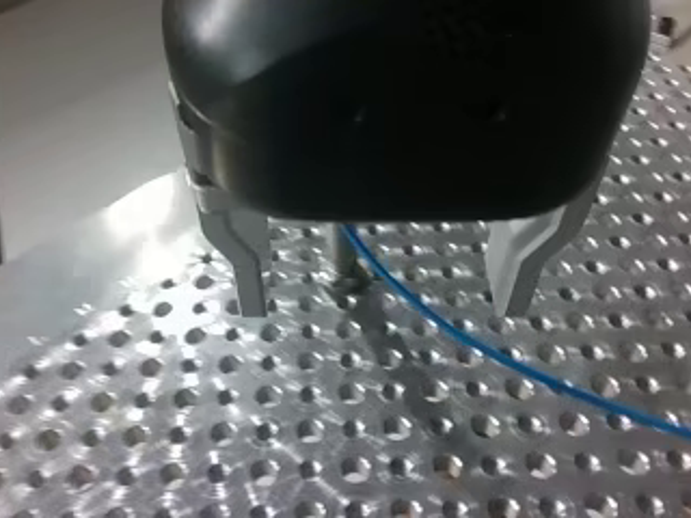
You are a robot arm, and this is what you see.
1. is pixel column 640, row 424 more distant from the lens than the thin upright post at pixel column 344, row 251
no
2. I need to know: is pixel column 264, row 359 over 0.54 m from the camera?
no
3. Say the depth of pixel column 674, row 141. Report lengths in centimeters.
32.7 cm
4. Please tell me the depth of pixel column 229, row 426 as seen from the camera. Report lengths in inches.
8.5 in
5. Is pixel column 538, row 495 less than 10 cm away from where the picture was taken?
no
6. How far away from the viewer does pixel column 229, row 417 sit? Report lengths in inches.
8.6 in
